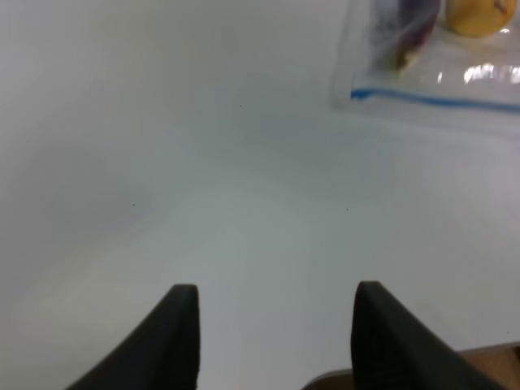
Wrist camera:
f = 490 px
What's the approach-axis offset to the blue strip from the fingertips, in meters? 0.363 m more.
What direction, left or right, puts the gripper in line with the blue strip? Easy: right.
